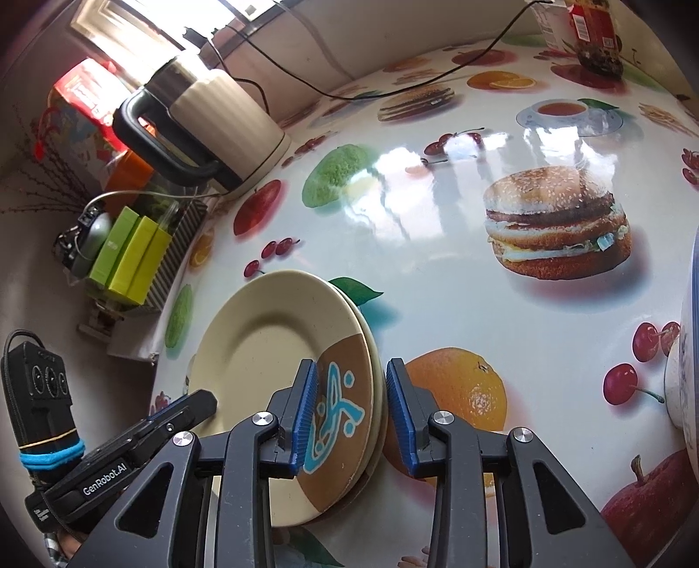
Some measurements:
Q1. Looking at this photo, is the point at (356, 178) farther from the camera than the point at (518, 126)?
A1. Yes.

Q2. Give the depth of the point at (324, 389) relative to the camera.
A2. Roughly 119 millimeters.

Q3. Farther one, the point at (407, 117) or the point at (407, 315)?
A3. The point at (407, 117).

